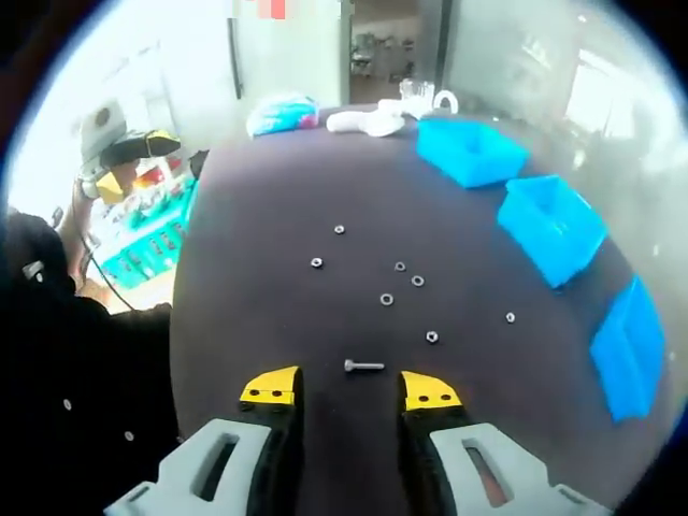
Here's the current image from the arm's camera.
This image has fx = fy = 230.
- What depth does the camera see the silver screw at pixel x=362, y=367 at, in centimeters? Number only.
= 13.4
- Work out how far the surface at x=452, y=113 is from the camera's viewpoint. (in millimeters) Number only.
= 517
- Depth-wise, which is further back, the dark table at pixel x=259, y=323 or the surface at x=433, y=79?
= surface at x=433, y=79
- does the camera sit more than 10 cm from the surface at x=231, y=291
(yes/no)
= yes
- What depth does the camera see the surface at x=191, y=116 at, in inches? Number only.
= 40.1
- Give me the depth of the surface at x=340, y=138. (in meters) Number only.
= 0.342
